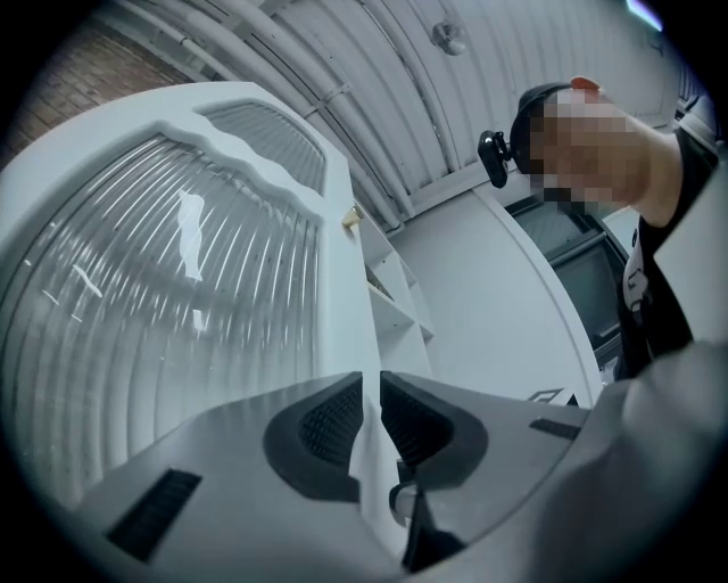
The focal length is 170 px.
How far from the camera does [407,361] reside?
50.6cm

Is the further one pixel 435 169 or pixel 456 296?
pixel 435 169

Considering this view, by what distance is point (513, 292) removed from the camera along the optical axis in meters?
0.884

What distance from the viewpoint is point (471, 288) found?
1.034 meters

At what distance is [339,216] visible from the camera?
0.168 meters

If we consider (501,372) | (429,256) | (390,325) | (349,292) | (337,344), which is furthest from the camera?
(429,256)

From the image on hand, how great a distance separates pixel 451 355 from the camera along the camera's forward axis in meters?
0.941

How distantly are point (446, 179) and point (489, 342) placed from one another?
1424 mm

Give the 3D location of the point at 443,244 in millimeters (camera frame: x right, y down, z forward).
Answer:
(596, -364, 1271)

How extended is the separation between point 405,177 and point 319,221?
1.618 metres

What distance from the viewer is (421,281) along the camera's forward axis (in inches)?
48.93

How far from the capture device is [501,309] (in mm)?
889

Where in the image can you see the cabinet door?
(341, 286)

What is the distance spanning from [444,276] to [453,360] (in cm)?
57.5

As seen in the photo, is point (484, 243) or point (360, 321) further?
point (484, 243)

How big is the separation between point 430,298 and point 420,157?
1217 mm

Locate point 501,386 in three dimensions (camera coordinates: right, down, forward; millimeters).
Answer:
(731, 528, 730)

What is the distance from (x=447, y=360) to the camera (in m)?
0.940
